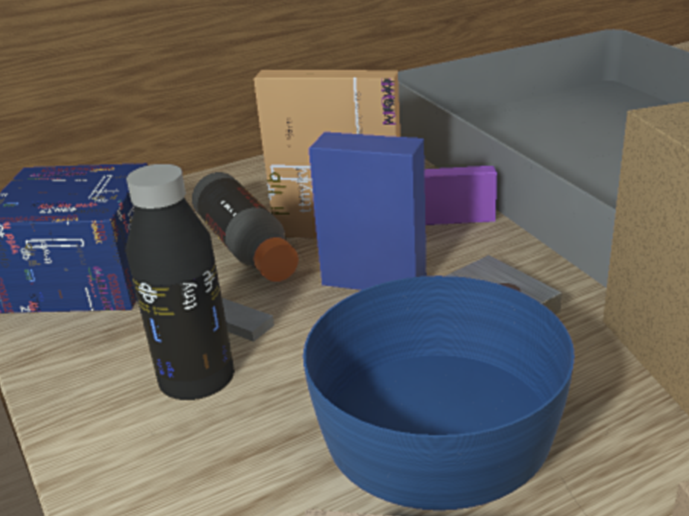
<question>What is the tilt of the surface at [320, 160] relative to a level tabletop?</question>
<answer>Approx. 90 deg.</answer>
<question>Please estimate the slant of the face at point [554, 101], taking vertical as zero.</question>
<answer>Approx. 89 deg.</answer>
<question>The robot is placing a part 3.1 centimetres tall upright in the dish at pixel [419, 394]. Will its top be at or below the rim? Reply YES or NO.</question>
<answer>YES.</answer>
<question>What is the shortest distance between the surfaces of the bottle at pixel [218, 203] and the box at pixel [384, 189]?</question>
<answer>Approx. 1.7 centimetres.</answer>
